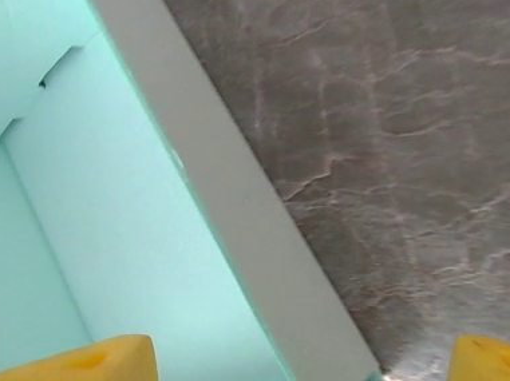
Q: Does the box @ column 70, row 249 lie closer than 9 cm to the tips of the claw?
A: no
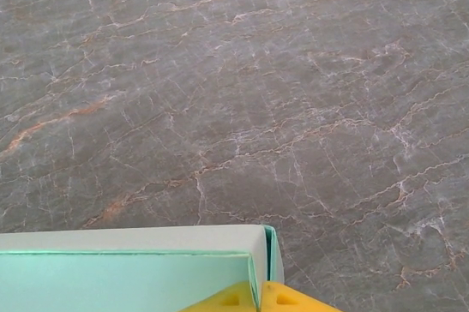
Q: Does the paper box @ column 113, row 306 lie closer than 1.9 cm to the tips of the claw?
A: no
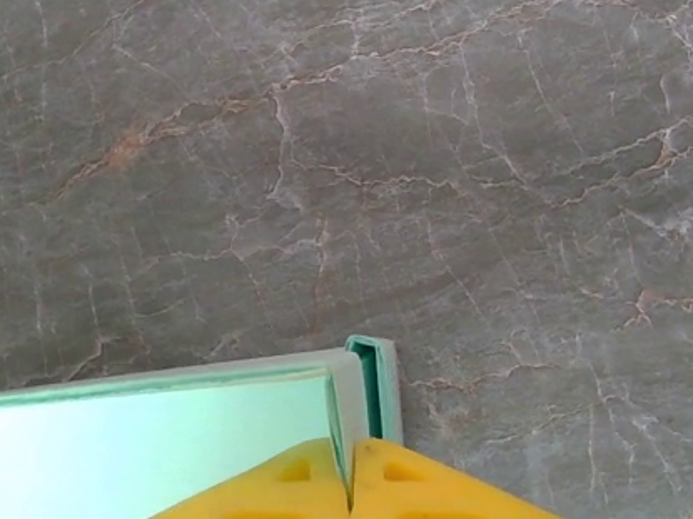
Q: Does the box @ column 65, row 484 lie closer than 3.9 cm to the tips of the claw?
A: no
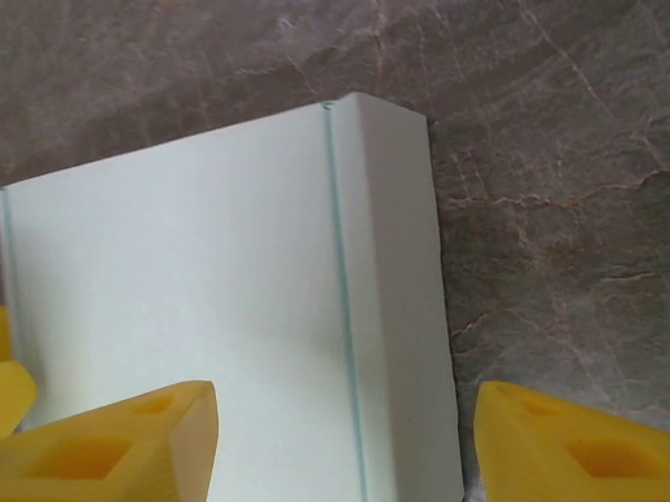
Q: Does the box @ column 211, row 296 lie closer than 3.9 cm to the tips of the claw?
A: no
